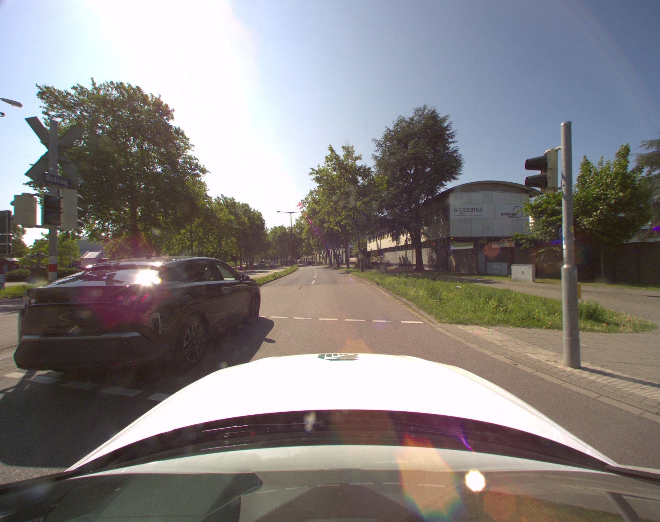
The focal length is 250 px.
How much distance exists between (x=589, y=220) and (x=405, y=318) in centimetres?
1451

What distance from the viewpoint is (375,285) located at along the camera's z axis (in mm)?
13549

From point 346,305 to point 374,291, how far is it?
3755 mm

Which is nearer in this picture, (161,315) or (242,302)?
(161,315)

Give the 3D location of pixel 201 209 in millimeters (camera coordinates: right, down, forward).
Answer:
(-14545, -5355, 27024)

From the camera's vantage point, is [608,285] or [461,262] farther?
[461,262]

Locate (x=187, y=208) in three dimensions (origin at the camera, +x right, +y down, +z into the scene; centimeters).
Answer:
(-1575, -536, 2639)

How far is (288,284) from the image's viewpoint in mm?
16162

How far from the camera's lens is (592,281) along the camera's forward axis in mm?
14134

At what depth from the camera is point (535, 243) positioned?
16241 millimetres

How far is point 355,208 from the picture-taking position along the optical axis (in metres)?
23.4

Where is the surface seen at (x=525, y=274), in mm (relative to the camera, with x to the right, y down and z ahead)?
(11529, 920, 14903)

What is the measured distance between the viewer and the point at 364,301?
8.73 meters

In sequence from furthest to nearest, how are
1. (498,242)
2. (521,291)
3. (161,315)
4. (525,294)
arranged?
(498,242), (521,291), (525,294), (161,315)

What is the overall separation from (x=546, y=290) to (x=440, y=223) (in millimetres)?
18206

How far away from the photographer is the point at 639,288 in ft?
37.3

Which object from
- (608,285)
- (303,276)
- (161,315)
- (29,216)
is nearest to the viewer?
(161,315)

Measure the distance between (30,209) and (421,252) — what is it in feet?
95.1

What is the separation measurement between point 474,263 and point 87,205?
107 feet

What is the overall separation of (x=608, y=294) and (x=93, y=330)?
15185 millimetres

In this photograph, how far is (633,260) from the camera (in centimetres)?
1470

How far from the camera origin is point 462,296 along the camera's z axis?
26.7ft

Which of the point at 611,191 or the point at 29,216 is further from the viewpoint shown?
the point at 611,191
